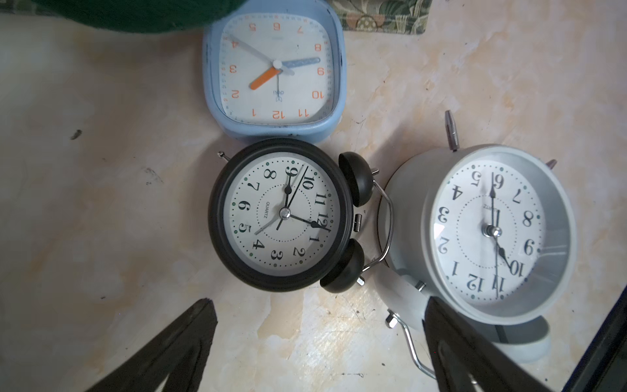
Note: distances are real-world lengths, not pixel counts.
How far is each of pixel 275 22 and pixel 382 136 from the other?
0.370 ft

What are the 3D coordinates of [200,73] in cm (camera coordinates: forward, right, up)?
(16.8, -8.9, 8.2)

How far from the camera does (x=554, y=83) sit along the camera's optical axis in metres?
0.215

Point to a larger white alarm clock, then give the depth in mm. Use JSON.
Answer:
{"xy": [491, 234], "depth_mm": 140}

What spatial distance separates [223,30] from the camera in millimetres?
144

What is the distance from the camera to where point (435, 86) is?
0.196m

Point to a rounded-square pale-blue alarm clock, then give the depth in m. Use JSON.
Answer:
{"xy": [274, 71], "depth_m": 0.148}

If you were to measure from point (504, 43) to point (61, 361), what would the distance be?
42.5cm

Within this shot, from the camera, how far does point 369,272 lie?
175 mm

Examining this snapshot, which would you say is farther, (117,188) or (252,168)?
(117,188)

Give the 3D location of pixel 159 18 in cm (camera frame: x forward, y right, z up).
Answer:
(8.2, -5.9, 5.9)

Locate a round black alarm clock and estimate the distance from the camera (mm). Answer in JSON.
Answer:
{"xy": [281, 214], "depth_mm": 131}

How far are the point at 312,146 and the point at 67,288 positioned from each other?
0.187 metres

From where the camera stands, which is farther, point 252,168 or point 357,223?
point 357,223

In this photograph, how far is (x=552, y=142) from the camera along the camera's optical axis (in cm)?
20.9

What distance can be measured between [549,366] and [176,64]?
0.389 metres

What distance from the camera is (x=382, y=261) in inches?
6.65

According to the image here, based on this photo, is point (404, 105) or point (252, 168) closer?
point (252, 168)

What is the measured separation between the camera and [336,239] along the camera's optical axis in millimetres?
130

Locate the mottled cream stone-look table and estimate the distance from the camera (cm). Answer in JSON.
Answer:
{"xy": [101, 170], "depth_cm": 15.4}

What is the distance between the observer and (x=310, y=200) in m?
0.136
